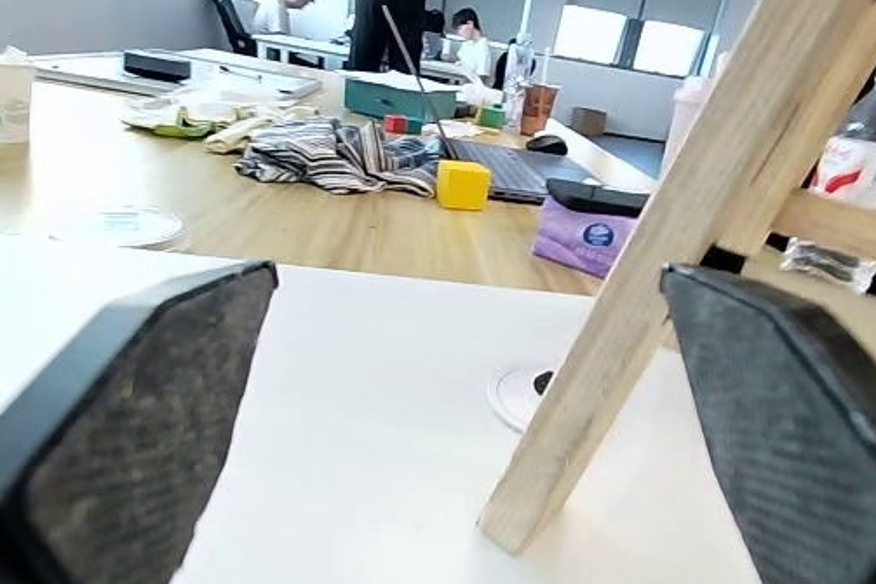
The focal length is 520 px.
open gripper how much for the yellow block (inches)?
Approximately 2.2 in
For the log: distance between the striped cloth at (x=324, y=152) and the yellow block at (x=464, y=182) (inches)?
Approximately 6.0 in
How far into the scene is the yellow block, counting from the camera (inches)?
Approximately 22.2 in
